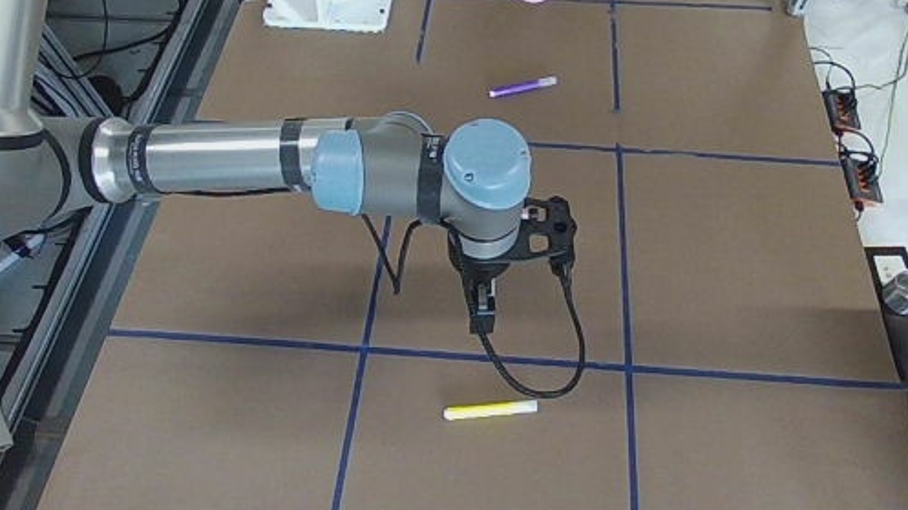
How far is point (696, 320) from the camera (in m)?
1.054
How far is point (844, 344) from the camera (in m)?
1.030
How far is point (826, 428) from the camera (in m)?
0.960
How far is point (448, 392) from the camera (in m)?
0.989
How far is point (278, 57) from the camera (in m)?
1.371
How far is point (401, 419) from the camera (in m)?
0.968
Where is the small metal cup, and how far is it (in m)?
(907, 293), 1.088 m
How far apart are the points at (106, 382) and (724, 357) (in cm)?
92.1
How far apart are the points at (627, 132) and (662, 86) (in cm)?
13.8
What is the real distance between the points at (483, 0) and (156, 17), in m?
1.577
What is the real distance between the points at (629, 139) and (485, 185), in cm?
74.1
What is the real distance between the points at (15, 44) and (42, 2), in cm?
4.4
